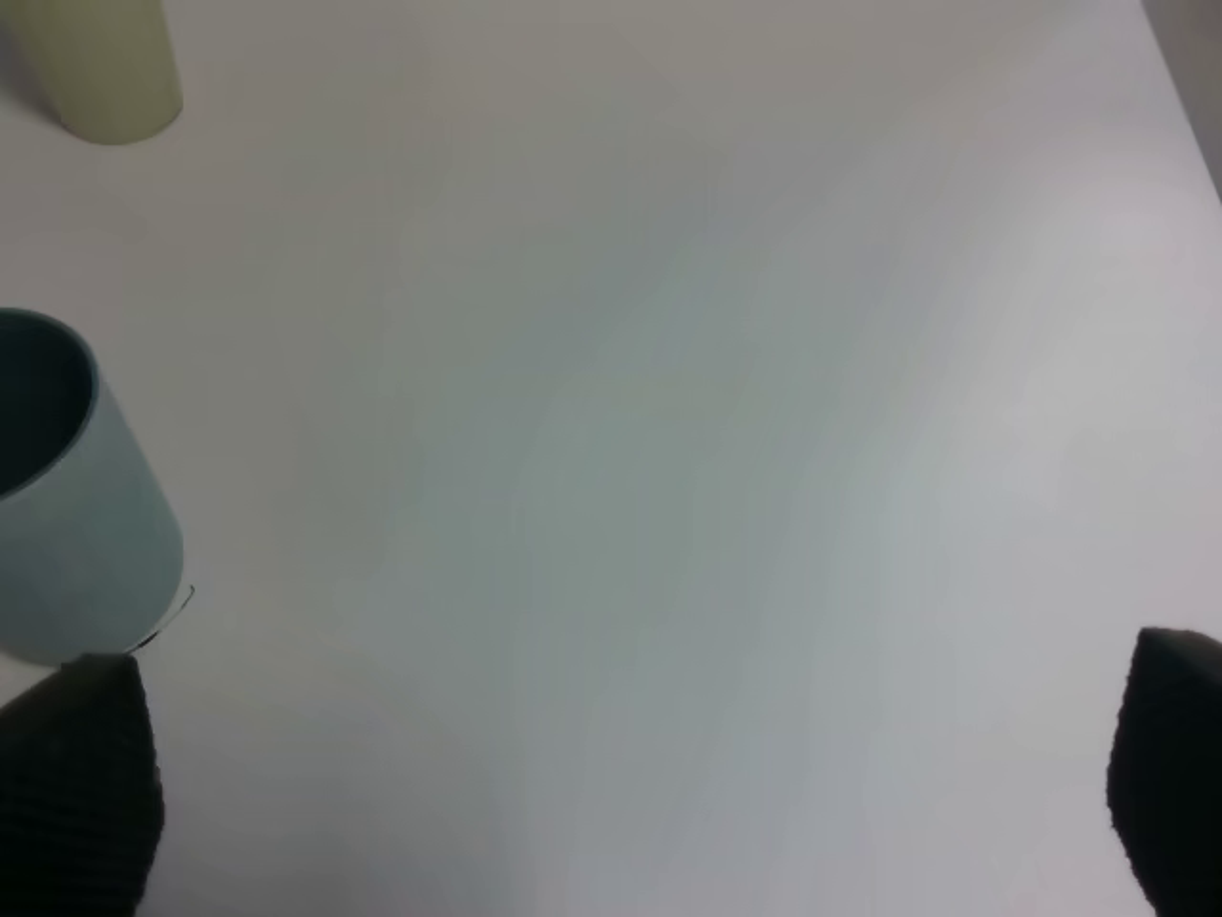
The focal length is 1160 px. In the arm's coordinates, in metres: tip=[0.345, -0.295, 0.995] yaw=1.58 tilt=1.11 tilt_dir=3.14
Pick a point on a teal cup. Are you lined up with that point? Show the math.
Teal cup: at (67, 516)
Where the gripper would land if lowered straight down: below the image
Error right in the image ≈ -0.113 m
Error up in the image ≈ 0.102 m
Image right, in the arm's axes = (cos(yaw), sin(yaw)) = (cos(1.58), sin(1.58)) = (-0.009, 1.000)
Image up, in the arm's axes = (-sin(yaw), cos(yaw)) = (-1.000, -0.009)
Move = error right × image right + error up × image up = -0.113 × (-0.009, 1.000) + 0.102 × (-1.000, -0.009) = (-0.101, -0.114) m
Target = tip + move = (0.345, -0.295) + (-0.101, -0.114) = (0.244, -0.409) m
Distance to move = √((-0.101)² + (-0.114)²) = 0.152 m
Lined up (within 0.02 m)? 0.152 ≥ 0.02, so no
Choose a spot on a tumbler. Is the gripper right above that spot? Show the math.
Tumbler: at (107, 69)
Where the gripper would land if lowered straight down: below the image
Error right in the image ≈ -0.165 m
Error up in the image ≈ 0.315 m
Image right, in the arm's axes = (cos(yaw), sin(yaw)) = (cos(1.58), sin(1.58)) = (-0.009, 1.000)
Image up, in the arm's axes = (-sin(yaw), cos(yaw)) = (-1.000, -0.009)
Move = error right × image right + error up × image up = -0.165 × (-0.009, 1.000) + 0.315 × (-1.000, -0.009) = (-0.314, -0.168) m
Target = tip + move = (0.345, -0.295) + (-0.314, -0.168) = (0.031, -0.463) m
Distance to move = √((-0.314)² + (-0.168)²) = 0.356 m
Lined up (within 0.02 m)? 0.356 ≥ 0.02, so no
